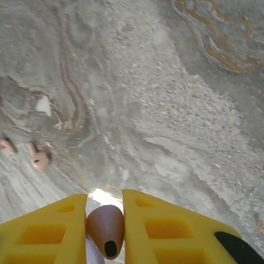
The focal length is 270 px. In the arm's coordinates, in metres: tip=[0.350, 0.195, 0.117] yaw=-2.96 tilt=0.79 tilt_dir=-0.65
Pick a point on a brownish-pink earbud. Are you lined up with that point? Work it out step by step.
Brownish-pink earbud: pixel (105, 230)
Going straight down, the gripper lands at: (104, 204)
Gap right in the picture ≈ 0.005 m
Gap up in the picture ≈ -0.006 m
Picture right, in the arm's axes = (cos(yaw), sin(yaw)) = (cos(-2.96), sin(-2.96)) = (-0.984, -0.181)
Picture up, in the arm's axes = (-sin(yaw), cos(yaw)) = (0.181, -0.984)
Move = gap right * picture right + gap up * picture up = 0.005 * (-0.984, -0.181) + (-0.006) * (0.181, -0.984) = (-0.006, 0.005) m
Goal = tip + move = (0.350, 0.195) + (-0.006, 0.005) = (0.344, 0.200) m
Distance to move = sqrt((-0.006)^2 + 0.005^2) = 0.008 m
Lined up (within 0.02 m)? 0.008 < 0.02, so yes
